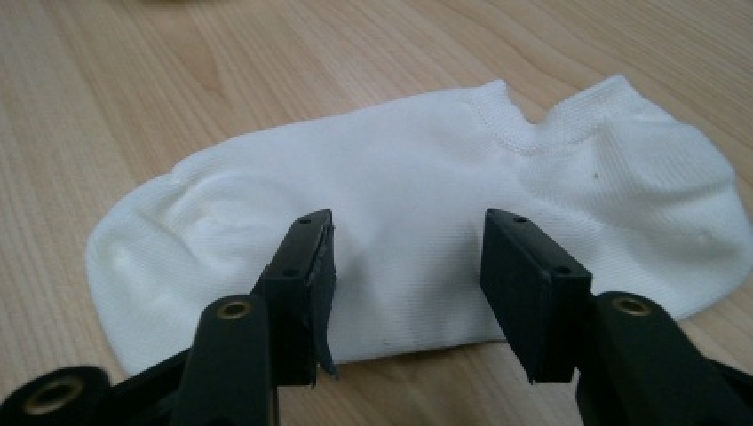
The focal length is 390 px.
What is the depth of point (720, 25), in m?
0.165
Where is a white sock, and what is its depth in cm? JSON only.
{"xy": [610, 173], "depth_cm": 10.4}
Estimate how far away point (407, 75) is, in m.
0.149
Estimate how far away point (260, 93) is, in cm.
14.3
